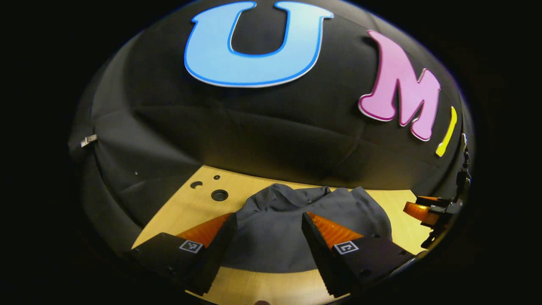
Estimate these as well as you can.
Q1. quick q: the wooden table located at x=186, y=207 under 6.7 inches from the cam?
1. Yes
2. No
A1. 2

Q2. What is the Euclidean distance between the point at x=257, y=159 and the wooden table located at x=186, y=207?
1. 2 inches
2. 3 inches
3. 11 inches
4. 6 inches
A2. 3

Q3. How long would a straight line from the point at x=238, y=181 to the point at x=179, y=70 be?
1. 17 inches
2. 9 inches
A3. 1

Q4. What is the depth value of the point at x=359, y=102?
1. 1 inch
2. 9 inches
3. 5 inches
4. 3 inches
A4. 2

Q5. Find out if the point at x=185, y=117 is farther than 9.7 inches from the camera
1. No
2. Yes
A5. 2

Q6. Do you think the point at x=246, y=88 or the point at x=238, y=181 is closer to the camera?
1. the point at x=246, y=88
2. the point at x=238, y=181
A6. 1

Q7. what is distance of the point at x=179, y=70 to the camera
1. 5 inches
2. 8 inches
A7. 2

